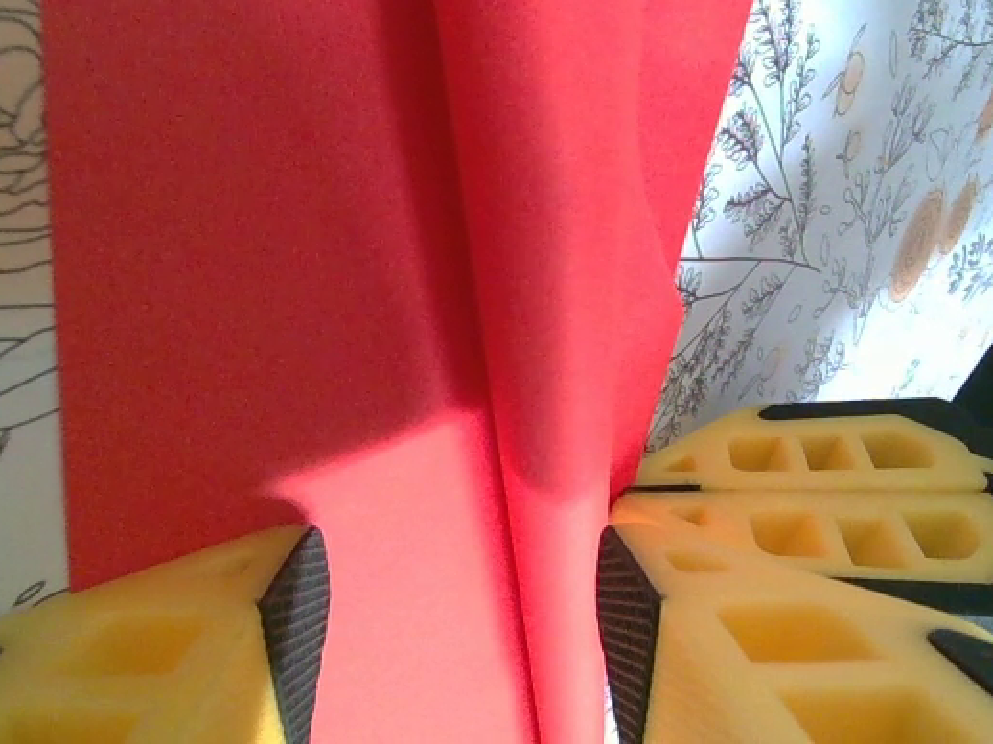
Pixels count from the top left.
**Question:** How far off are the gripper fingertips from the red paper at <248, 208>?
(1) 1.3 inches (2) 0.8 inches (3) 0.5 inches (4) 2.0 inches
**Answer:** 4

